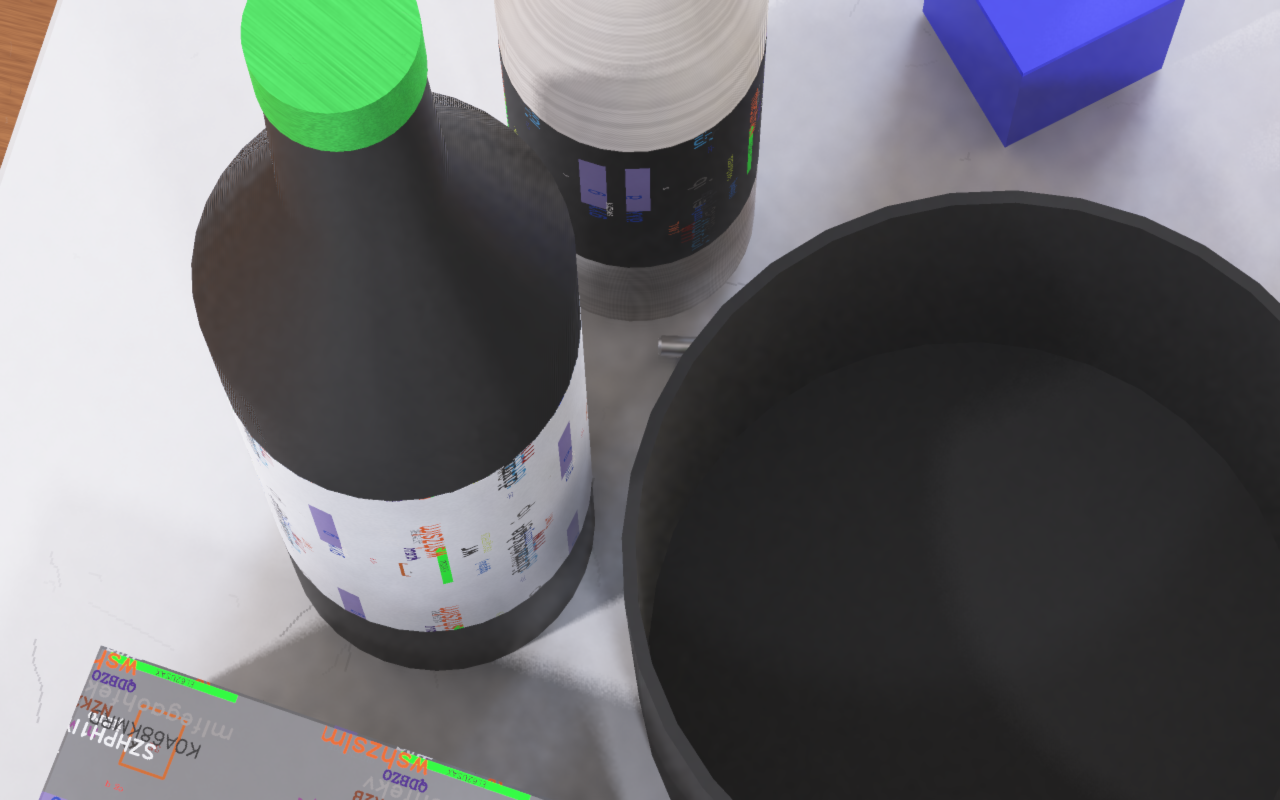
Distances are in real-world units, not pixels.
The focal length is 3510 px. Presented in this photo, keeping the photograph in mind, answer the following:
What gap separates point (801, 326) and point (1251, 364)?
10.5cm

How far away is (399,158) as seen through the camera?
1.991 feet

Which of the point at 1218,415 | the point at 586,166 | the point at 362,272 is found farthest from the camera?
the point at 1218,415

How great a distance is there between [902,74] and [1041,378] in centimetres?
9.0

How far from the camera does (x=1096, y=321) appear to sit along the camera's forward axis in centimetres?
84.8

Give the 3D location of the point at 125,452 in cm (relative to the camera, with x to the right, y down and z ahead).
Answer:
(-12.8, 1.3, 87.5)

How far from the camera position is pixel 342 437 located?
67.8cm

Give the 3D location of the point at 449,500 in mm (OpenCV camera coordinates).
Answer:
(-39, 21, 719)

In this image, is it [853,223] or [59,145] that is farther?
[59,145]

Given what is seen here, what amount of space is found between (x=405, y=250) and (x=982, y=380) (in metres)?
0.268

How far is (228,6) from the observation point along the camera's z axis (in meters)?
0.911

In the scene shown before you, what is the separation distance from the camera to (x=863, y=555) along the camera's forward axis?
2.825 ft

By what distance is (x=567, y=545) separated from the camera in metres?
0.816

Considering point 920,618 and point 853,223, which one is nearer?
point 853,223

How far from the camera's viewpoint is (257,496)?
0.871 metres

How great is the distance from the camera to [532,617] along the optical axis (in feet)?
2.755

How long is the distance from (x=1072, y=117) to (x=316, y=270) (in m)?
0.311
